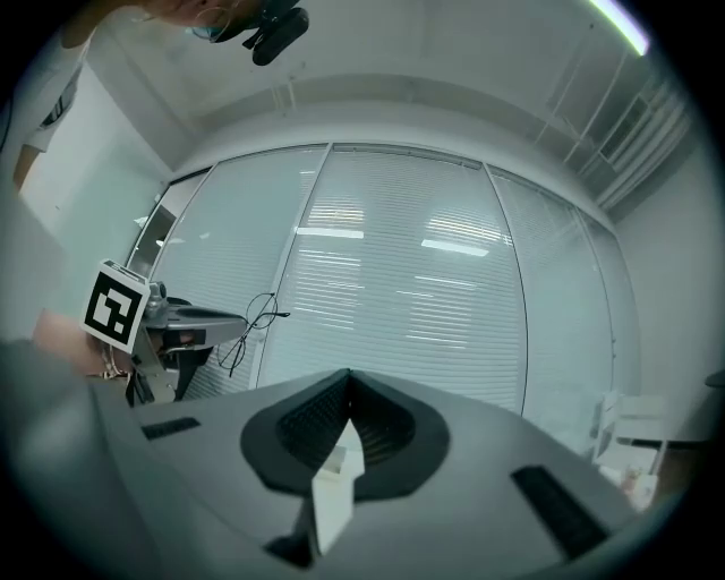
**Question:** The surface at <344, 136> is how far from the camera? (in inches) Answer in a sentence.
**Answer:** In this image, the depth of the surface at <344, 136> is roughly 40.1 inches.

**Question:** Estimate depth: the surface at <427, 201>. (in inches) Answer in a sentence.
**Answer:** The distance between the lens and the surface at <427, 201> is 31.1 inches.

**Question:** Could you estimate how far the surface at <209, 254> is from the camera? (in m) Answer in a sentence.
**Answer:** Measured from the camera, the surface at <209, 254> is 0.754 meters away.

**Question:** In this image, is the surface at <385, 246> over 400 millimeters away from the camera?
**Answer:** Yes

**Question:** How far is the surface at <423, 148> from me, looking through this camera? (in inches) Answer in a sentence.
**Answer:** The surface at <423, 148> is at a depth of 36.5 inches.

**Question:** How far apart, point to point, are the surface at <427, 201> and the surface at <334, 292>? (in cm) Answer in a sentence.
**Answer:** Measured point to point, the surface at <427, 201> and the surface at <334, 292> are 65.8 centimeters apart.

